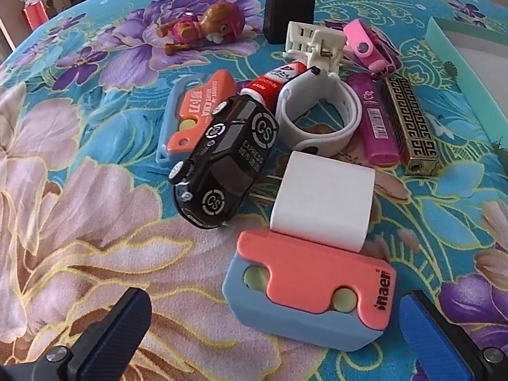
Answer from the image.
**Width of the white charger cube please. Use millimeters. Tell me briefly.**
About 41 mm, judging by the image.

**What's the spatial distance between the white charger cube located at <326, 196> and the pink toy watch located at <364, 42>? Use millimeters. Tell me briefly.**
Roughly 129 mm.

